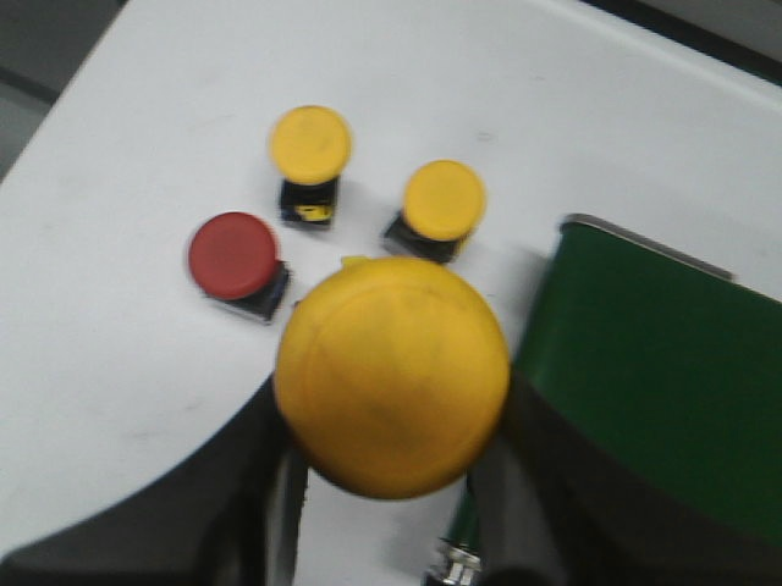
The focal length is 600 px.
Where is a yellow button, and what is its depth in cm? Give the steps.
Location: (310, 137)
Endpoints: (270, 145), (350, 145)
Apparent size = 350 - 270 = 80 px
Actual size ≈ 3.5 cm
Distance from the camera = focal length * actual size / apparent size = 600 * 3.5 / 80 = 26.2 cm
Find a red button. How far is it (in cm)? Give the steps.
Location: (232, 259)
Endpoints: (188, 256), (276, 256)
Apparent size = 276 - 188 = 88 px
Actual size ≈ 3.6 cm
Distance from the camera = focal length * actual size / apparent size = 600 * 3.6 / 88 = 24.5 cm
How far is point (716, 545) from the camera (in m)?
0.063
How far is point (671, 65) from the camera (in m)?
0.387
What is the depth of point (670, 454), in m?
0.255
